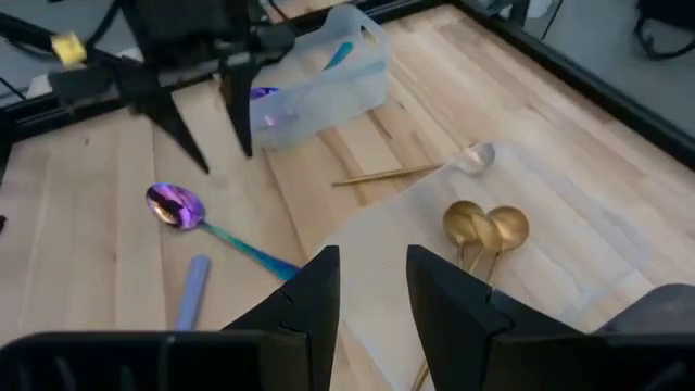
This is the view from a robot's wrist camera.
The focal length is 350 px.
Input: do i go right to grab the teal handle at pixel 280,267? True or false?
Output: false
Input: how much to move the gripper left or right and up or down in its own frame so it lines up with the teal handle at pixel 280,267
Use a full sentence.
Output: Aligning the claw with the teal handle at pixel 280,267 in gripper coordinates takes 7.2 cm to the left and 12.4 cm down.
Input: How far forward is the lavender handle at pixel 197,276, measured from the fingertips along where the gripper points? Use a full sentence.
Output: The along-axis distance from the fingertips to the lavender handle at pixel 197,276 works out to 19.0 cm.
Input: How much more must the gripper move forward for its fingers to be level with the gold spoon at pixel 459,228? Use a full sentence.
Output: Depth-wise, along the approach, the gold spoon at pixel 459,228 lies in front of the fingers by 19.5 cm.
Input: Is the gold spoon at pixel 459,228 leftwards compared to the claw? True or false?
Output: false
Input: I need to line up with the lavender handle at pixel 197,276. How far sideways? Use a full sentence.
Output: The arm's lateral step to align the jaws with the lavender handle at pixel 197,276 is 15.2 cm to the left.
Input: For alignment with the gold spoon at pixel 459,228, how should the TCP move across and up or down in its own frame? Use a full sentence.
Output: Aligning the claw with the gold spoon at pixel 459,228 in the gripper's frame takes 9.3 cm to the right and 8.4 cm down.
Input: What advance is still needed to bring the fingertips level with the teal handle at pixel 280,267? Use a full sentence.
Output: Along the tool axis, the teal handle at pixel 280,267 sits beyond the tool tip by 19.5 cm.
